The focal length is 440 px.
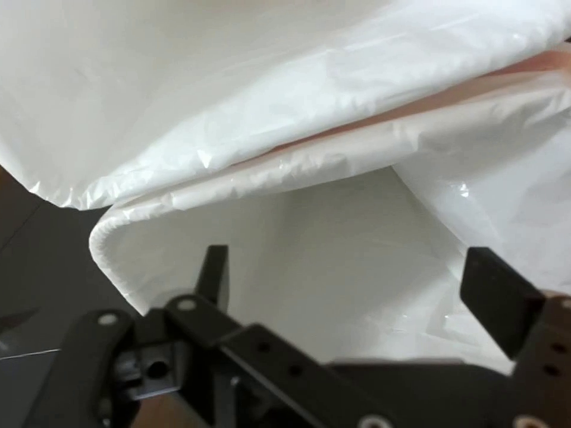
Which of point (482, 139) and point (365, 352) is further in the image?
point (365, 352)

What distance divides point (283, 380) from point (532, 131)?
228 mm

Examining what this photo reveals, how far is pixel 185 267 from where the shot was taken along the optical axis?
0.409m

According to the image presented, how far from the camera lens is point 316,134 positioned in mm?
255

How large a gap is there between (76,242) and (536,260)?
54.7 cm

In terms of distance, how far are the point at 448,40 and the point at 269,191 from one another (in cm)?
12.9

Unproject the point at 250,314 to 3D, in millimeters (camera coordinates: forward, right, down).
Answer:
(468, -39, 108)

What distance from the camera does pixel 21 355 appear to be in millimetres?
449

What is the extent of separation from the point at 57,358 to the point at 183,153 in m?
0.190

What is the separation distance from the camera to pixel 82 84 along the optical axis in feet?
1.075

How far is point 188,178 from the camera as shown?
27.5 cm

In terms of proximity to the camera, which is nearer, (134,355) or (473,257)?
(134,355)

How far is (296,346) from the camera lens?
17.99 inches

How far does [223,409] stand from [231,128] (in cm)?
18.9

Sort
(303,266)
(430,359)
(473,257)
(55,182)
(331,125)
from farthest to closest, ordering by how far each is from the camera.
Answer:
(303,266) → (430,359) → (55,182) → (331,125) → (473,257)

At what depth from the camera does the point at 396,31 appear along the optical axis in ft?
0.859

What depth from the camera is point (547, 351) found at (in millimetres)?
93

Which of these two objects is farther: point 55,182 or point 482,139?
point 55,182

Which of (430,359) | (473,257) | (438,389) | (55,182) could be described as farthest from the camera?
(430,359)

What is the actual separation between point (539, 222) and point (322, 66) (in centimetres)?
17.1

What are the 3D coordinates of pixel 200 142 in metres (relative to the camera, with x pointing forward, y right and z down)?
(0.266, -0.052, -0.044)

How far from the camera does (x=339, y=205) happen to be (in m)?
0.549

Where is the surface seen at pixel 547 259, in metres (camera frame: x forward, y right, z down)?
(0.306, 0.177, 0.031)
